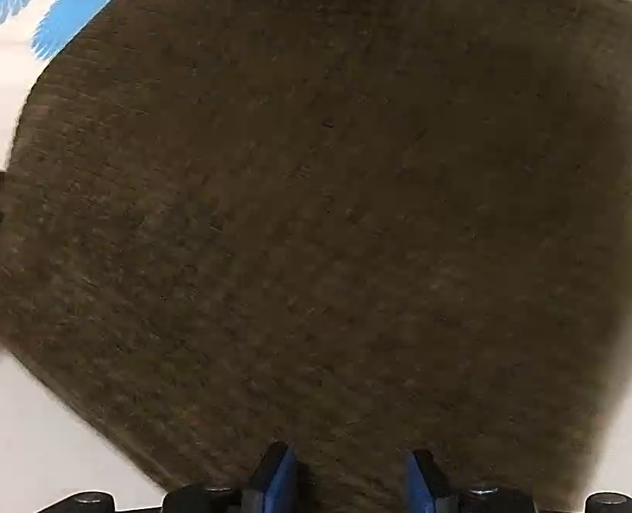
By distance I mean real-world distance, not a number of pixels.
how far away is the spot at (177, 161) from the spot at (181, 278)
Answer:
about 0.059 m
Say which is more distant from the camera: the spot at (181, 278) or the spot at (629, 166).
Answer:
the spot at (181, 278)
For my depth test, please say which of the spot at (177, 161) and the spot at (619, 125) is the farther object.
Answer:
the spot at (177, 161)
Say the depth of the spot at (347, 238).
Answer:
about 0.206 m
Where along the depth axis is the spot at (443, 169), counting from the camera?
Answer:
about 0.207 m
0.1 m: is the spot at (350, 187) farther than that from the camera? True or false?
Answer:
true
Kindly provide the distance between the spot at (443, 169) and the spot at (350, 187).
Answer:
about 0.035 m
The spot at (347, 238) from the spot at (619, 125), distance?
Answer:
about 0.112 m
